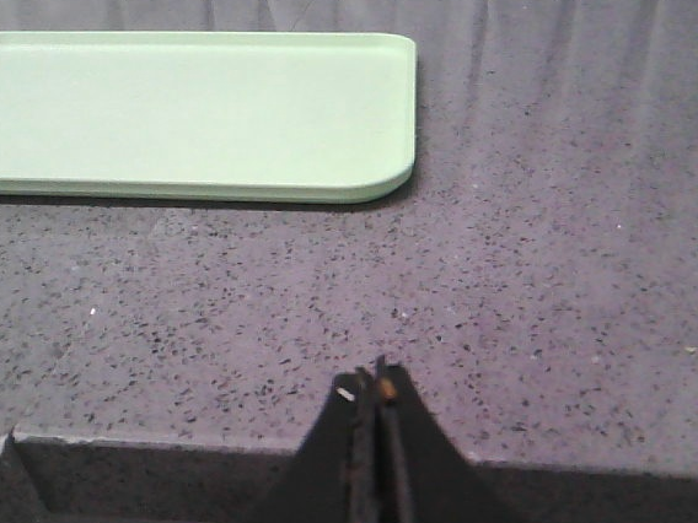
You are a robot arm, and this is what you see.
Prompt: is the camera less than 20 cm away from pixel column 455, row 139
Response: No

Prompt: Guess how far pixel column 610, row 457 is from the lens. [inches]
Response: Maybe 6.6 in.

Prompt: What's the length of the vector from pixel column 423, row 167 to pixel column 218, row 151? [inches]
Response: I'd say 4.5 in.

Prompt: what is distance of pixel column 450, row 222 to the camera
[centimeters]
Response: Pixel column 450, row 222 sits about 27.2 cm away.

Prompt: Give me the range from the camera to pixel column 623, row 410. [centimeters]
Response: Looks like 18.1 cm.

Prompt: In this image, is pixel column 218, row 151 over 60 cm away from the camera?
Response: No

